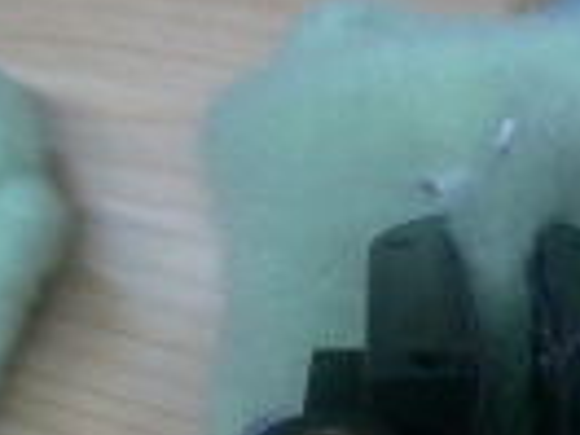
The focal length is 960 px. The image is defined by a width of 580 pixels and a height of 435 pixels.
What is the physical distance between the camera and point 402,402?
0.240 ft

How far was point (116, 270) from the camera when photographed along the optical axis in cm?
19.2

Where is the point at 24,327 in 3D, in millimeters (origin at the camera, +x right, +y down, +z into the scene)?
(-50, 21, 189)

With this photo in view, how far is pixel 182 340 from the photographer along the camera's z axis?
0.18 meters

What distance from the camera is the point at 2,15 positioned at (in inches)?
9.09

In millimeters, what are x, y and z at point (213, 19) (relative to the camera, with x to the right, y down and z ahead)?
(-17, -45, 221)

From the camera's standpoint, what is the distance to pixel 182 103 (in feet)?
0.69

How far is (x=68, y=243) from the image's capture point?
0.646 ft

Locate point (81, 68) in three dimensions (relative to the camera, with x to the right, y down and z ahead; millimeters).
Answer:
(-45, -33, 219)

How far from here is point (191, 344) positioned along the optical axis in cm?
18.2

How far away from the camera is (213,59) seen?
215 millimetres

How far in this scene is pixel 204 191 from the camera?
198mm
